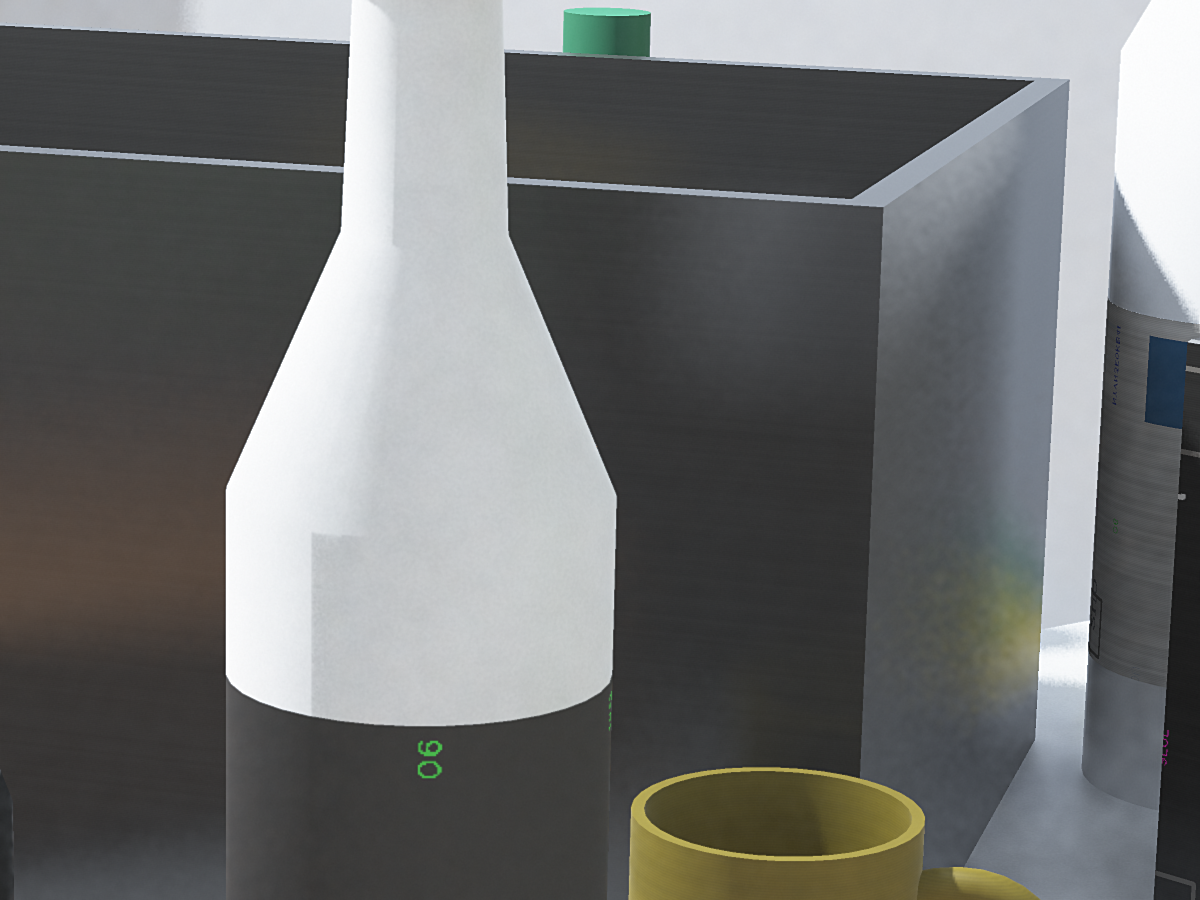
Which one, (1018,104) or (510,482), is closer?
(510,482)

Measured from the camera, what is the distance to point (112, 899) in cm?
91.7

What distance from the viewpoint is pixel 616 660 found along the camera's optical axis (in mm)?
863

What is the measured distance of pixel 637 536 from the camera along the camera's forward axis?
33.67 inches

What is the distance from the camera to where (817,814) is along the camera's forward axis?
834 millimetres

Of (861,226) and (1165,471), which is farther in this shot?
(1165,471)

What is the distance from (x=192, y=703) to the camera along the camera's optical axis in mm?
898

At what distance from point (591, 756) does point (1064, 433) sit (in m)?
3.012

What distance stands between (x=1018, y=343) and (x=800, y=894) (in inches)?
12.30

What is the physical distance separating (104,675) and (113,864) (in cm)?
5.2

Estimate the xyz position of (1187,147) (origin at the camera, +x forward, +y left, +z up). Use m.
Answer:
(1.037, -0.176, 0.091)

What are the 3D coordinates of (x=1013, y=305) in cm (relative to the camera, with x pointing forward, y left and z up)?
(102.8, -12.3, 4.3)

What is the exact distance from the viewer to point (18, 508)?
901 millimetres

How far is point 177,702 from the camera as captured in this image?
90.0 cm

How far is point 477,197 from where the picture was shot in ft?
2.132

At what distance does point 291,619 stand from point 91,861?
0.289 metres

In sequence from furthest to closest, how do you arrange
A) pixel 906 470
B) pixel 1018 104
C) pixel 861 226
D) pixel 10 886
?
pixel 1018 104 → pixel 906 470 → pixel 861 226 → pixel 10 886

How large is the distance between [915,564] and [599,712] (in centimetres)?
24.8

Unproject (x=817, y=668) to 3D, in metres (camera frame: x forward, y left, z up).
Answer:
(0.849, -0.053, -0.054)

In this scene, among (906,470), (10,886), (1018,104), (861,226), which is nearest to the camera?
(10,886)

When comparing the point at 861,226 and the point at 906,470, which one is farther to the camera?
the point at 906,470

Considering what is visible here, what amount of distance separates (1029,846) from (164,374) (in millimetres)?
322

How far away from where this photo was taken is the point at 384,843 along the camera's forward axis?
65.0 cm
